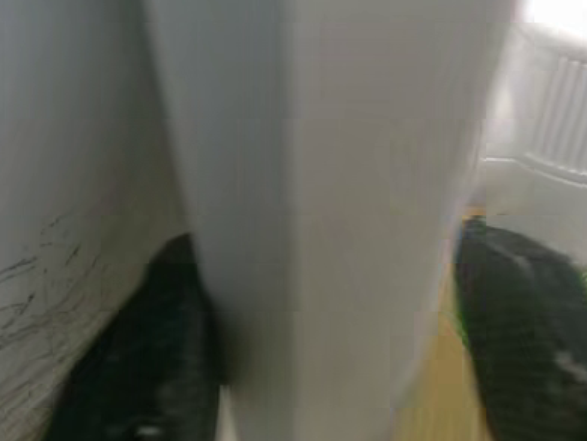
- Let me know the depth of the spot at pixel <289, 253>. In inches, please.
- 2.6 in.
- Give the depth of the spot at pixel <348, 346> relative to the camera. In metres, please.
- 0.076 m.
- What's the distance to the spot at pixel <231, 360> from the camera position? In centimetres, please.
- 8.0 cm.
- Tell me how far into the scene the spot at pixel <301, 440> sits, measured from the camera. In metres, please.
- 0.092 m.
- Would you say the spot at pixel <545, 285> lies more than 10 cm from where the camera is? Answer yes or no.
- No.
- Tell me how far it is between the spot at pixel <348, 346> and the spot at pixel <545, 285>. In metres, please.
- 0.025 m.
